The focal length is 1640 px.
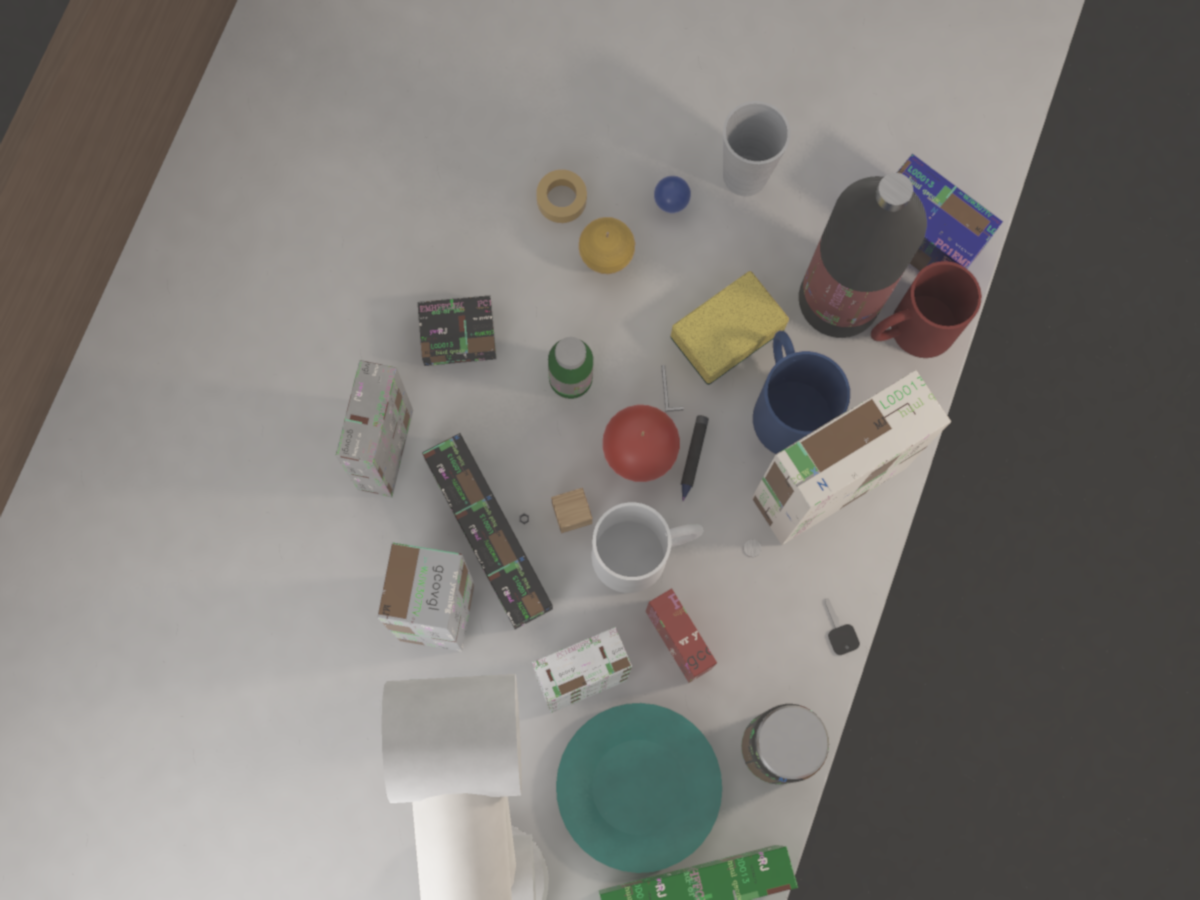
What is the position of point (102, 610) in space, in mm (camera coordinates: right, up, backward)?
(-504, -162, -1656)

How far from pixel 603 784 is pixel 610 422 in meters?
0.361

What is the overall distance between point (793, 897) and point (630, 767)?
39.43 inches

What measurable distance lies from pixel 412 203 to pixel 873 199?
0.537 meters

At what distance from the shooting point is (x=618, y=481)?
1.694 metres

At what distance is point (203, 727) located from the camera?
5.354 ft

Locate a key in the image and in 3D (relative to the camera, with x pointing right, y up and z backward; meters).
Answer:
(841, 634), at (0.245, -0.187, -1.659)

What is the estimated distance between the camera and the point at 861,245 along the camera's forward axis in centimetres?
149.3

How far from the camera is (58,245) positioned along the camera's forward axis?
5.185 feet

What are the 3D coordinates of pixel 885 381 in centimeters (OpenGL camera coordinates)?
(30.1, 7.2, -172.2)

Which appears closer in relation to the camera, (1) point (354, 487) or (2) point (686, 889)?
(2) point (686, 889)

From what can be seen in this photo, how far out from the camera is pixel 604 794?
1620mm

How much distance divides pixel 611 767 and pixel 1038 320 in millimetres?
1419

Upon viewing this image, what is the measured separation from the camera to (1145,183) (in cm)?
278.4

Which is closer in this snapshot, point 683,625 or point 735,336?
point 683,625

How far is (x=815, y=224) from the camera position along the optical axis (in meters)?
1.759

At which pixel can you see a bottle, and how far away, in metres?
(862, 254), 1.499 metres

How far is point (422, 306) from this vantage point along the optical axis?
1.700 m

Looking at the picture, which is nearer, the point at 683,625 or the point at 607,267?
the point at 683,625
